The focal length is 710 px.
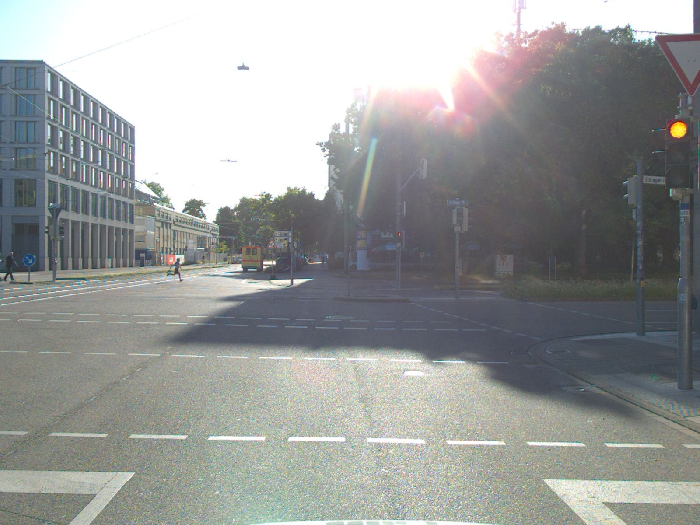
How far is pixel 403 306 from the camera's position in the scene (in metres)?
22.3

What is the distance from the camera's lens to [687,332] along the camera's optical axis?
47.1 ft

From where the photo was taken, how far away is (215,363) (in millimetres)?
10431

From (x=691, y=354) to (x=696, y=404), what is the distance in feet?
12.1

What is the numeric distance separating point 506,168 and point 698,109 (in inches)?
1072

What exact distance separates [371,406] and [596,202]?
3845 cm

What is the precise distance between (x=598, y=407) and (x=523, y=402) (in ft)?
2.72

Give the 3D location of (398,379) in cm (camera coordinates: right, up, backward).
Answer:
(65, -151, -954)

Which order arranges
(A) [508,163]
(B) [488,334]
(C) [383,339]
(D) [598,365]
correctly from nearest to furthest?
(D) [598,365] → (C) [383,339] → (B) [488,334] → (A) [508,163]

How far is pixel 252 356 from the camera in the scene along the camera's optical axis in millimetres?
11349

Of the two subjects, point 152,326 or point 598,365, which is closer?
point 598,365

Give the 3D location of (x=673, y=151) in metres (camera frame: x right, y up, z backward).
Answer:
(3.88, 1.27, -8.50)

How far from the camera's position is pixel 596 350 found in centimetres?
1230

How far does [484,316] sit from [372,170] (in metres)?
32.0

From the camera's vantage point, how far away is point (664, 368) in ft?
33.6

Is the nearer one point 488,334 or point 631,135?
point 488,334

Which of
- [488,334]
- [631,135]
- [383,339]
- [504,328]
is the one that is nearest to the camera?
[383,339]

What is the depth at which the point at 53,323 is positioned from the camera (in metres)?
15.8

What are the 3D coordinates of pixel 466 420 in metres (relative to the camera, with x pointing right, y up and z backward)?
(1.18, -1.52, -7.19)

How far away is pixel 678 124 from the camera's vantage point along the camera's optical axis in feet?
27.9

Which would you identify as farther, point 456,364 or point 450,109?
point 450,109

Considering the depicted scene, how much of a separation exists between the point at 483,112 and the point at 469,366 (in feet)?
109

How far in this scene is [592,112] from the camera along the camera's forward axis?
137 feet
